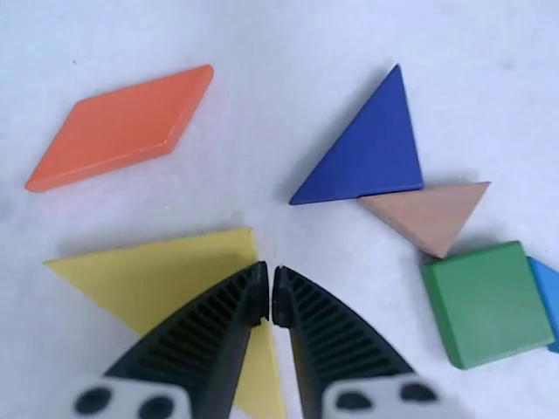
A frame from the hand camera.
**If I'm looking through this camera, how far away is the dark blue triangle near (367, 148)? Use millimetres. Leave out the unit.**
148

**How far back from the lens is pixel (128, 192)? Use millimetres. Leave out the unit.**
143

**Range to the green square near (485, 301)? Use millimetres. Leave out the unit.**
145

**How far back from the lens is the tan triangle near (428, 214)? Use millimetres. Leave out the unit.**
148

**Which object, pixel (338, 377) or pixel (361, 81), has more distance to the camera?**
pixel (361, 81)

